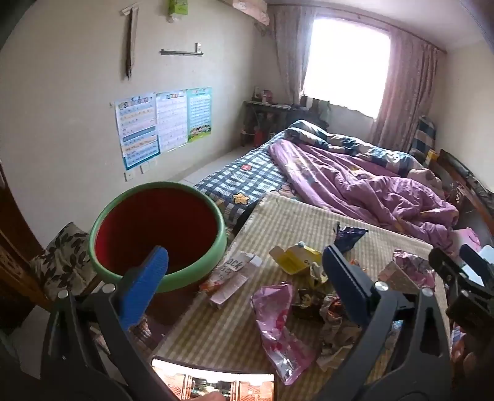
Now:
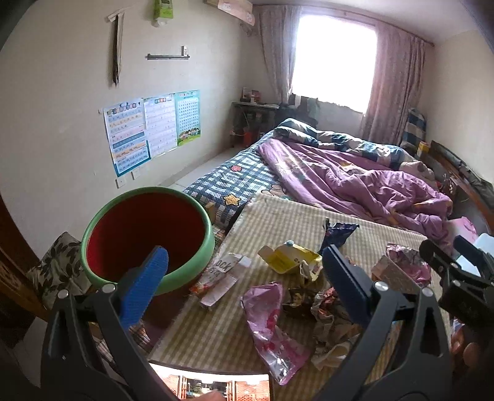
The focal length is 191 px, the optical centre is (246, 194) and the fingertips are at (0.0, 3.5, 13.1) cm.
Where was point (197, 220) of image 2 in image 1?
[208, 217]
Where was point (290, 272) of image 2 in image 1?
[299, 273]
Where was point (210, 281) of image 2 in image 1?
[221, 279]
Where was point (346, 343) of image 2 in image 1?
[351, 345]
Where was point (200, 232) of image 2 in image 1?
[212, 229]
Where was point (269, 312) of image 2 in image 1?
[278, 312]
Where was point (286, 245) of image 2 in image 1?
[297, 247]
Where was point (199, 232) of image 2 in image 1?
[212, 229]
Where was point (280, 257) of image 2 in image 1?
[291, 258]
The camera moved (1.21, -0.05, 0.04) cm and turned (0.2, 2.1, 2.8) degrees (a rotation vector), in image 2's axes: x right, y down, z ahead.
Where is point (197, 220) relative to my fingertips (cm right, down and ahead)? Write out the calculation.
Match in image 1: (208, 217)
Lens distortion: small
Without the rotation = (208, 217) rotated by (-0.2, -2.1, -2.8) degrees = (202, 220)
Disparity in x = 202 - 197 = 5 px, too small to triangulate
Depth by eye ≈ 34.3 cm
Right of the camera ≈ -9.0 cm
Down from the camera ≈ 4.9 cm
Offset = (right, down, depth) - fingertips = (-9.0, 4.9, 34.3) - (0.0, 3.5, 13.1) = (-9.0, 1.4, 21.2) cm
Between the fingers? no
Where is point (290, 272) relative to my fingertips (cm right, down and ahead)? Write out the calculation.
Match in image 1: (299, 273)
Lens distortion: small
Without the rotation = (299, 273) rotated by (-0.2, -2.1, -2.8) degrees = (295, 271)
Disparity in x = 295 - 290 = 5 px, too small to triangulate
Depth by eye ≈ 28.9 cm
Right of the camera ≈ 7.2 cm
Down from the camera ≈ 12.9 cm
Offset = (right, down, depth) - fingertips = (7.2, 12.9, 28.9) - (0.0, 3.5, 13.1) = (7.2, 9.4, 15.8) cm
Between the fingers? no
